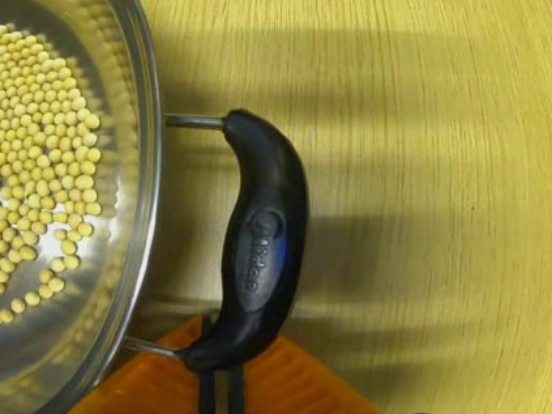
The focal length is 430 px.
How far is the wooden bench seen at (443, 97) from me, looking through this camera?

Seen from the camera, the wooden bench seen at (443, 97) lies at a depth of 18.4 centimetres.

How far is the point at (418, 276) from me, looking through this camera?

Seen from the camera, the point at (418, 276) lies at a depth of 17.0 centimetres.

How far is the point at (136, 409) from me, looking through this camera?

Seen from the camera, the point at (136, 409) lies at a depth of 9.1 centimetres.

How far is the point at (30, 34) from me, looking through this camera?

Seen from the camera, the point at (30, 34) lies at a depth of 17.1 centimetres.

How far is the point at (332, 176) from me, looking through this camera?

Seen from the camera, the point at (332, 176) lies at a depth of 17.6 centimetres.

